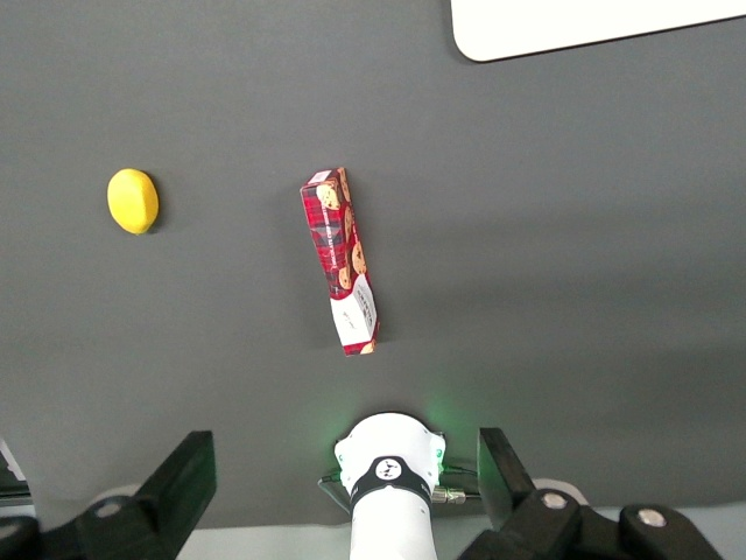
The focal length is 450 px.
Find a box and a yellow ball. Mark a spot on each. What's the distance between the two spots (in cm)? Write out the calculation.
Box: pixel (328, 203), depth ≈ 52.3 cm
Yellow ball: pixel (133, 197), depth ≈ 56.1 cm
Offset in the image plane ≈ 24.8 cm
Depth offset = 56.1 - 52.3 = 3.8 cm
Straight-line distance = sqrt(offset in the image plane^2 + depth offset^2) = sqrt(24.8^2 + 3.8^2) = 25.1 cm
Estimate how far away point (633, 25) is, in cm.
50.8
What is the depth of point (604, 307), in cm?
63.6
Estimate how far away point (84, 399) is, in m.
0.736
